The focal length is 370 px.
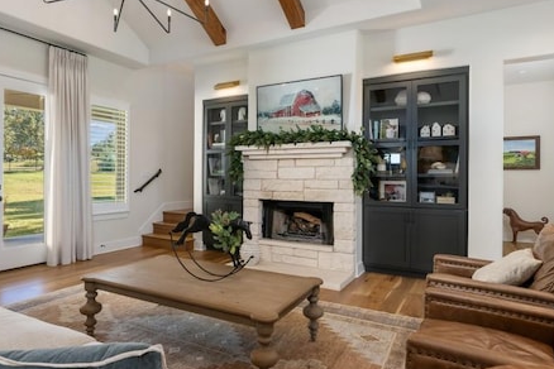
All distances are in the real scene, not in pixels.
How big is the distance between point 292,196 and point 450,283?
9.06 feet

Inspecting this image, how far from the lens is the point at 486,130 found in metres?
4.13

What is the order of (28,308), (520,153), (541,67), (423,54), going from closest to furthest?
(28,308) < (423,54) < (541,67) < (520,153)

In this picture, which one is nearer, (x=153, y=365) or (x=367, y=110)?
(x=153, y=365)

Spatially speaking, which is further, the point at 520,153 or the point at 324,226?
the point at 520,153

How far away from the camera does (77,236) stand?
490 centimetres

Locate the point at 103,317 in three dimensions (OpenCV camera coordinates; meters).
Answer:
(-1.47, 1.12, 3.02)

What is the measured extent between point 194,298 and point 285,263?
8.86 feet

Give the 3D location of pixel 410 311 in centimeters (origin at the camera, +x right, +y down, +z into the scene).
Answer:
(118, 113, 333)

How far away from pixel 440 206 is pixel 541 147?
12.8 ft

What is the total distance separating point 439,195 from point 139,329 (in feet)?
11.7

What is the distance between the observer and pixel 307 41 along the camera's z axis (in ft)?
15.6

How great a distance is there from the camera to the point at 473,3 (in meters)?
3.87

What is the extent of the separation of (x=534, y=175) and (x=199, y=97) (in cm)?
615

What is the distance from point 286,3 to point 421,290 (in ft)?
11.6

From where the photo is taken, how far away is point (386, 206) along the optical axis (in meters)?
4.59

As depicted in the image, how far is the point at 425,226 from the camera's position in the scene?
4385 mm

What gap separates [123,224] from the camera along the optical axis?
5809 mm

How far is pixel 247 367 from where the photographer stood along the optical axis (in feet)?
7.60

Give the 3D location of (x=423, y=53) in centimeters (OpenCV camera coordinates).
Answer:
(167, -151, 427)

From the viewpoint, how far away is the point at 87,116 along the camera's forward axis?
502 cm

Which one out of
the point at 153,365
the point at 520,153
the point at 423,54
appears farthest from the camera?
the point at 520,153

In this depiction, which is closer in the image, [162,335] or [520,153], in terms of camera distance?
[162,335]
